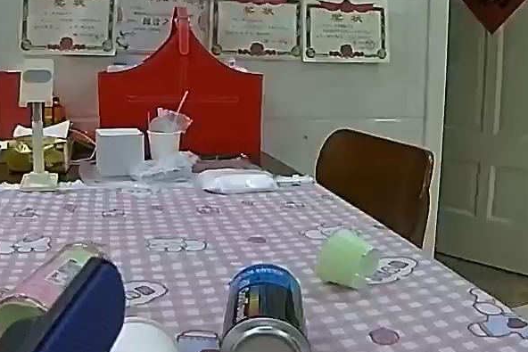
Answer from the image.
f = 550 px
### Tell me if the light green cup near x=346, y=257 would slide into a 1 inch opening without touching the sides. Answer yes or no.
no

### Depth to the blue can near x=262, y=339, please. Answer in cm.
It's 35.4 centimeters away.

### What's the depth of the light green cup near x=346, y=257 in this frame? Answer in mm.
That's 556 millimeters.

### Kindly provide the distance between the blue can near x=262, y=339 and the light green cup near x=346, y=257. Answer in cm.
I'd say 21.1 centimeters.

